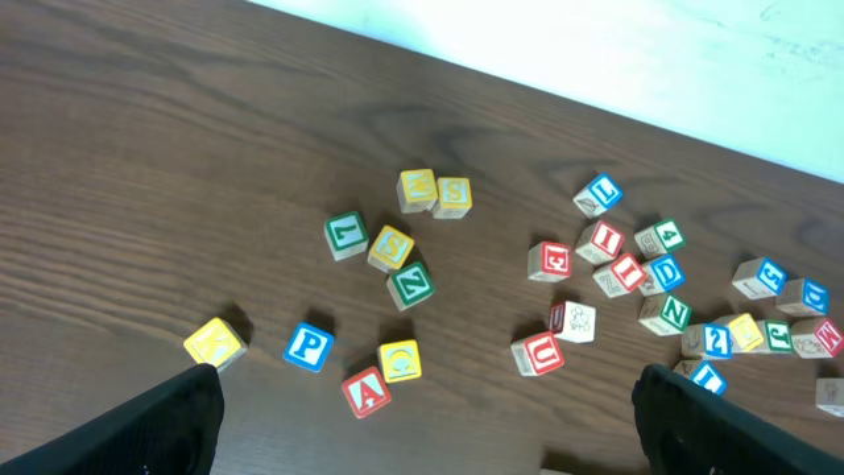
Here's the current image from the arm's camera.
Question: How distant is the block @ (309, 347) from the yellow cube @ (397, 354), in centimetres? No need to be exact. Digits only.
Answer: 7

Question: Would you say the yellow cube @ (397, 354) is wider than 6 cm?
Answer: no

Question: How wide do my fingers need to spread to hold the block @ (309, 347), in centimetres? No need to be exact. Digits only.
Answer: 3

